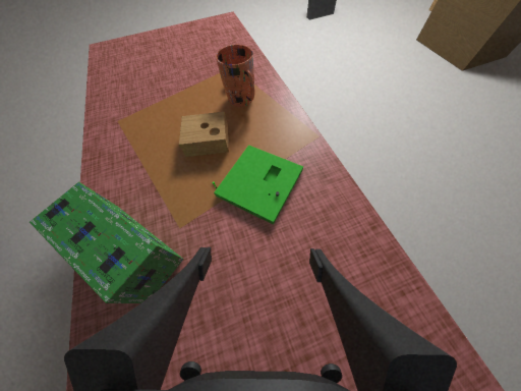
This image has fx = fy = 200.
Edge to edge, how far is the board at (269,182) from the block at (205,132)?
39mm.

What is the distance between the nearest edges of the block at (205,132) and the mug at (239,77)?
66mm.

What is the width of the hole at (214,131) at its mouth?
24mm.

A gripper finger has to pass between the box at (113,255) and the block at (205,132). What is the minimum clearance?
173mm.

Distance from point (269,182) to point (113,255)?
281mm.

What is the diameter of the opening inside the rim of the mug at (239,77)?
81mm.

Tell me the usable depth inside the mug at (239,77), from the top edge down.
107mm.

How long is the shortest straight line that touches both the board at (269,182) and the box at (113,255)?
130mm.

